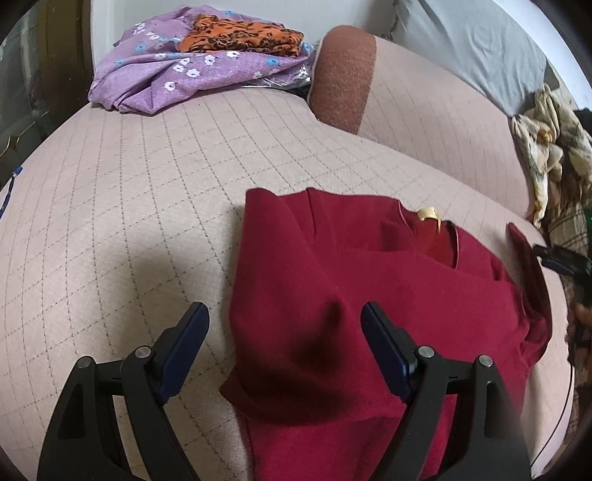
Which is at less depth: the spot at pixel column 335, row 268 or the spot at pixel column 250, row 128?
Answer: The spot at pixel column 335, row 268.
The spot at pixel column 267, row 212 closer than 40 cm to the lens?
Answer: Yep.
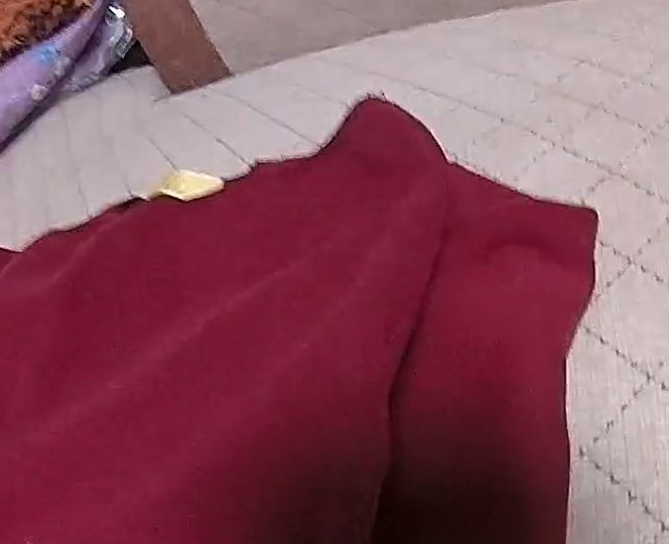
Which is at less depth: the spot at pixel column 251, row 100 or the spot at pixel column 657, row 168?
Answer: The spot at pixel column 657, row 168.
The spot at pixel column 82, row 512 closer than 20 cm to the lens?
Answer: Yep.
